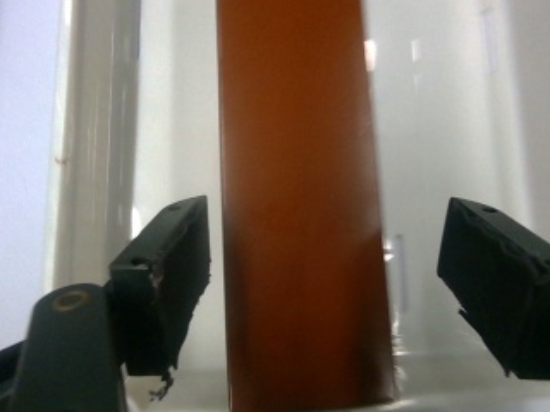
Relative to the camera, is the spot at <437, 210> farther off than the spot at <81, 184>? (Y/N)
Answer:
Y
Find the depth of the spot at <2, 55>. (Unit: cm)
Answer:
16.7 cm or so.
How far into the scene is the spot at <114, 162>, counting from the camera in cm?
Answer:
About 16.0 cm from the camera.
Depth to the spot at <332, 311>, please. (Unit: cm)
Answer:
Maybe 10.5 cm.
